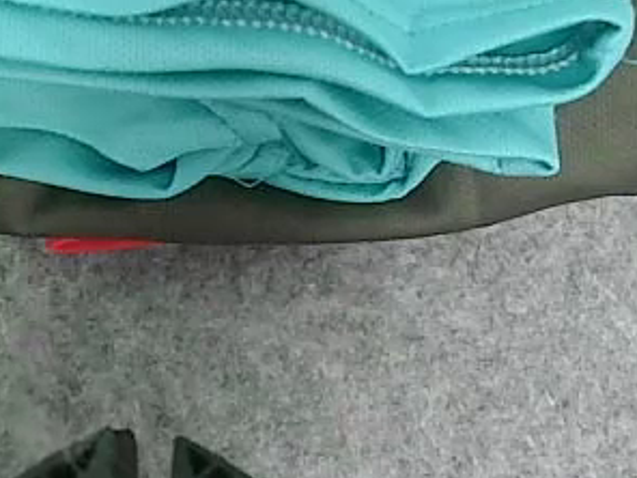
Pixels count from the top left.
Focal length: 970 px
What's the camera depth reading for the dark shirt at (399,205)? 216 millimeters
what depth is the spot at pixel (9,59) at 171 millimeters
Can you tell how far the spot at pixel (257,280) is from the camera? 238 millimeters
